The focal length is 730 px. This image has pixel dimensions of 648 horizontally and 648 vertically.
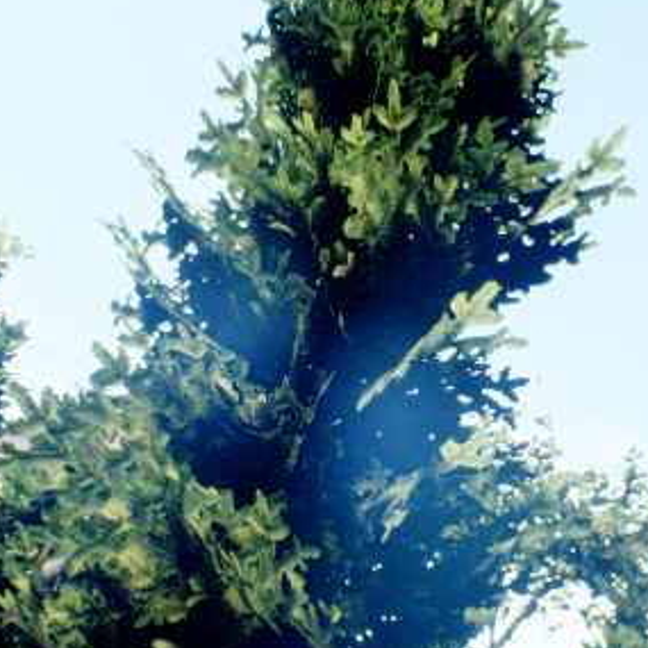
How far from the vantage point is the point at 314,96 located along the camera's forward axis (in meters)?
6.25

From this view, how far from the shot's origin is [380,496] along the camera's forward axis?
4767 millimetres

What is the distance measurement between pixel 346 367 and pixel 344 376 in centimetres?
21

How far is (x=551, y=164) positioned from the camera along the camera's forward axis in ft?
17.2

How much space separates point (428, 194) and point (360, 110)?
54.6 inches

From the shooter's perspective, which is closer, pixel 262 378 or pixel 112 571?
pixel 112 571

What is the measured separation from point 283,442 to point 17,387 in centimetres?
211

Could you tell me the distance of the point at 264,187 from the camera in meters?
5.39

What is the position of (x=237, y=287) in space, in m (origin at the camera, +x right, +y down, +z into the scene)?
(-0.66, -0.27, 5.54)

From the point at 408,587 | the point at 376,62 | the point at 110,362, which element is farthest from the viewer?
the point at 376,62

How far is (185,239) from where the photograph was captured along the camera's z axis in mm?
6226

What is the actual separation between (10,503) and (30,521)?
106 centimetres

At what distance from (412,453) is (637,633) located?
20.2m

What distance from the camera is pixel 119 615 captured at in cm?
445

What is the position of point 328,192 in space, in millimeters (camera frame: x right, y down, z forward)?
(26, -994, 5613)

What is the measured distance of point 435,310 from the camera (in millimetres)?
5680

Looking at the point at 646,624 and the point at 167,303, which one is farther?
the point at 646,624

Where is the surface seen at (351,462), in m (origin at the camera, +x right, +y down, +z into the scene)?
(0.22, 1.15, 5.95)

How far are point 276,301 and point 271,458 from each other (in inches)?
42.8

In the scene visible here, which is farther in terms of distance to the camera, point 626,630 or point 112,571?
point 626,630

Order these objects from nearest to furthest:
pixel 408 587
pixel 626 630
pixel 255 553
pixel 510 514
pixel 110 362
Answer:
pixel 255 553 → pixel 408 587 → pixel 510 514 → pixel 110 362 → pixel 626 630

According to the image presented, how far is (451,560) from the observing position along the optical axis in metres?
5.04

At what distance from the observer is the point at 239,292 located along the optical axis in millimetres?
5422
